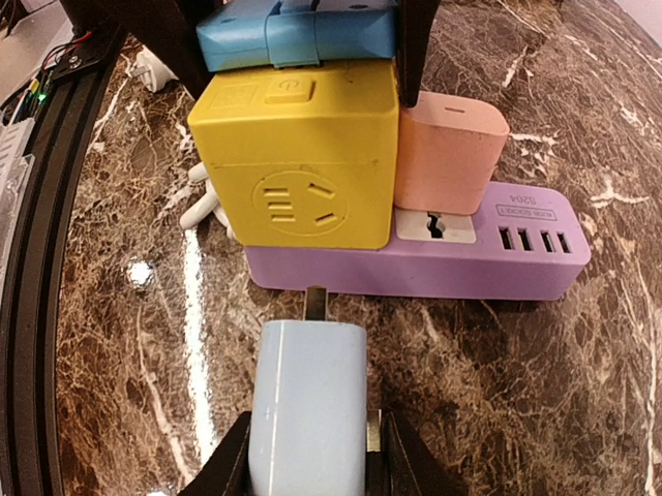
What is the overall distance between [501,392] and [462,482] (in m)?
0.047

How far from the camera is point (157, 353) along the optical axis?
0.521 feet

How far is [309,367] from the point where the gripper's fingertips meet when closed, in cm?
3.0

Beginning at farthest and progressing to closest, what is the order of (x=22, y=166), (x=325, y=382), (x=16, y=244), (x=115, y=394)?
(x=22, y=166) > (x=16, y=244) > (x=115, y=394) > (x=325, y=382)

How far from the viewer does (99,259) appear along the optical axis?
0.181m

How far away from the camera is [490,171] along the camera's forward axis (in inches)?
4.59

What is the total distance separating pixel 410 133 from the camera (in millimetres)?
109

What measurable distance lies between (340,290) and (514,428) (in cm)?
10.9

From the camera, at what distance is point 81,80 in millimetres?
257

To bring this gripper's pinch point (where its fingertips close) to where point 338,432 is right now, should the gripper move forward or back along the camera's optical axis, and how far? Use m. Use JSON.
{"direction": "back", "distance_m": 0.024}

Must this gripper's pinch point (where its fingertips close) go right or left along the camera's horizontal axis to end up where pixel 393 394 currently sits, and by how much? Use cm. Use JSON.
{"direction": "right", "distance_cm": 3.2}

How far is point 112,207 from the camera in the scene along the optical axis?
19.5 cm

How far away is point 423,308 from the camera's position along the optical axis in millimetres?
165

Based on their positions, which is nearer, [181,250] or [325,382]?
[325,382]

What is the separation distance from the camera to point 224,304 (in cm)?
16.9

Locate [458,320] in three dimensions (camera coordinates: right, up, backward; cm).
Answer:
(6.7, -3.5, -16.1)

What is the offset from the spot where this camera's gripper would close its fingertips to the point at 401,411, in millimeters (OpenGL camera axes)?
(36, -21, -52)

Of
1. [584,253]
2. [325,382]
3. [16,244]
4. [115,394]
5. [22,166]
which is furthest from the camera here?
[22,166]

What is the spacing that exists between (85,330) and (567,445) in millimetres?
264

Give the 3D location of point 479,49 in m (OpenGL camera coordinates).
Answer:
(0.135, 0.171, -0.249)

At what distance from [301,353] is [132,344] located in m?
0.126

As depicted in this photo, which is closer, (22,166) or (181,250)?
(181,250)

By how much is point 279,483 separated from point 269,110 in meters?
0.089

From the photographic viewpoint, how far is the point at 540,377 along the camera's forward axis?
147 mm

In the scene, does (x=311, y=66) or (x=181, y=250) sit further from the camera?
(x=181, y=250)

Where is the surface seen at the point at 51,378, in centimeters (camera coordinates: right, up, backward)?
(-15.4, -7.4, -15.2)

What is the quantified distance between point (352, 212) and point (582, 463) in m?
0.177
